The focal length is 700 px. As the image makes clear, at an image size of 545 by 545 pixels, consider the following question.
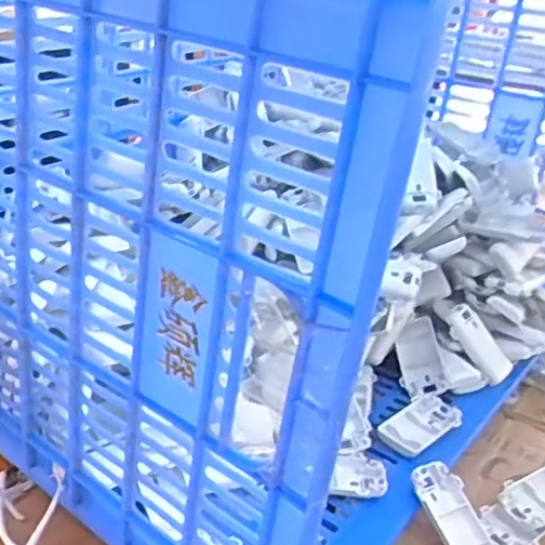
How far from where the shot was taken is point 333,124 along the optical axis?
339mm

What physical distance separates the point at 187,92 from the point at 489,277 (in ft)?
1.754

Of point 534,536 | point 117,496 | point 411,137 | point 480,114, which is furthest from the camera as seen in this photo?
point 480,114

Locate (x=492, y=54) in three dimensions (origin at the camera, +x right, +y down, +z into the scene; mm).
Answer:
(261, -262, 884)

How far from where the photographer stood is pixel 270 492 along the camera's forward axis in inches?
16.95

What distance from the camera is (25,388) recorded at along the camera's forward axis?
0.571 metres

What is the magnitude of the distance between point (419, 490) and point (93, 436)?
0.962ft

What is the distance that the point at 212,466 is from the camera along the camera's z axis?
18.40 inches

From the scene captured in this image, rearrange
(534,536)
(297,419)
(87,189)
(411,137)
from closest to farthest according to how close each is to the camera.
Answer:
(411,137)
(297,419)
(87,189)
(534,536)

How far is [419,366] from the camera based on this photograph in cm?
78.3

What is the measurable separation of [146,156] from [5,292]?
0.217 m

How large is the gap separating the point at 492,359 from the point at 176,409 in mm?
450

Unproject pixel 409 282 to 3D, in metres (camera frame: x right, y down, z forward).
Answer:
(0.138, 0.010, 0.744)

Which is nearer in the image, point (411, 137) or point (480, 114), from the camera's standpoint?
point (411, 137)

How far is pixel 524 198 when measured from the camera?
887 mm

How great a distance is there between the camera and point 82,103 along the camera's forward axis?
0.434 meters

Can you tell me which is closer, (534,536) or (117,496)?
(117,496)

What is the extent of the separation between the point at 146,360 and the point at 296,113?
0.685 feet

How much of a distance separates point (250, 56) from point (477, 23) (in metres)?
0.605

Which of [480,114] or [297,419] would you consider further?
[480,114]

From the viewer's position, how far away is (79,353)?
0.511m

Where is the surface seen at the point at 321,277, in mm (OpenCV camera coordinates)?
(24, 2, 369)

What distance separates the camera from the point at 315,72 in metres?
0.339
